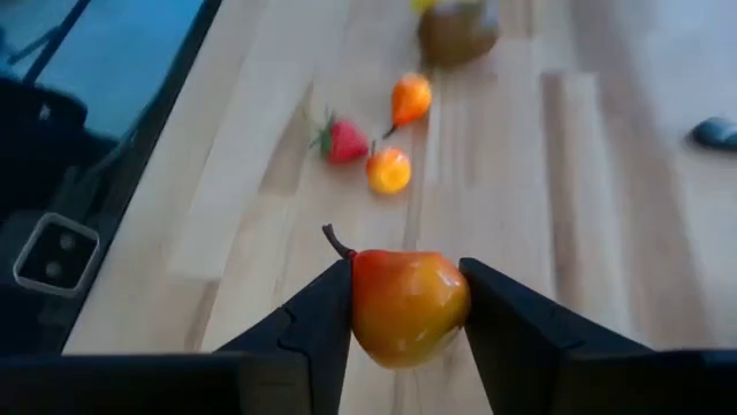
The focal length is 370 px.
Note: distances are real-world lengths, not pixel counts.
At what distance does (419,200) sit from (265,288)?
0.406 feet

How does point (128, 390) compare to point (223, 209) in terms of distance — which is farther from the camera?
point (223, 209)

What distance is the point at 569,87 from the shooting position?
300 millimetres

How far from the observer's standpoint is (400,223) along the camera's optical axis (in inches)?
10.38

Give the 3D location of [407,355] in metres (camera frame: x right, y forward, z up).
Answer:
(0.007, 0.088, -0.035)

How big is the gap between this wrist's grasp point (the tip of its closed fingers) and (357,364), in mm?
142

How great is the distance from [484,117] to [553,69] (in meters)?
0.078

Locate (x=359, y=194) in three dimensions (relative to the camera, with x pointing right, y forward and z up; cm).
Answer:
(-1.2, 27.6, 1.0)

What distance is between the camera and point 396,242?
25.7cm

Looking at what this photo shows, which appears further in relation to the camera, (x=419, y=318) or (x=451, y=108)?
(x=451, y=108)

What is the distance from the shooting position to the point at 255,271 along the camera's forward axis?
258 mm

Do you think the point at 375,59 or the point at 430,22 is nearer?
the point at 430,22

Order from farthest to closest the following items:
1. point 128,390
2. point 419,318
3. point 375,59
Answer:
point 375,59 > point 419,318 > point 128,390

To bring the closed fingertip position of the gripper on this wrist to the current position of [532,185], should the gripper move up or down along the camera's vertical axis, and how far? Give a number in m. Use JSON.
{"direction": "up", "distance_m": 0.035}

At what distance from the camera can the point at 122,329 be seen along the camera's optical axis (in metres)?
0.249

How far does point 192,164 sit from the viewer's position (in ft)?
0.994

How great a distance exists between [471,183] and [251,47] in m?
0.249

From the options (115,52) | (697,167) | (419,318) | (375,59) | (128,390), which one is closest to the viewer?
(128,390)

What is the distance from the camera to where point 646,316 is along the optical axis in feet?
0.728

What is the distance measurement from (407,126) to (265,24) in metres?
0.193

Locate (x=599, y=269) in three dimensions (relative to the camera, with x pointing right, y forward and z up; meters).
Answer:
(0.143, 0.237, -0.039)

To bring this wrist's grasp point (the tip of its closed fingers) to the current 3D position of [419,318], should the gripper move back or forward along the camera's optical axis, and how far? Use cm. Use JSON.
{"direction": "back", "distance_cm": 2.4}

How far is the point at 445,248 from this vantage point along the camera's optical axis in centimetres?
25.3

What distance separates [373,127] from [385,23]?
0.123 metres

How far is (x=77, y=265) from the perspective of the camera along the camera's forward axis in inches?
9.96

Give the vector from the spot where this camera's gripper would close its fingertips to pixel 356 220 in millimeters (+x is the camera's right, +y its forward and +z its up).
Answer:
(-25, 158, 9)

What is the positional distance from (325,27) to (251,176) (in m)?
0.172
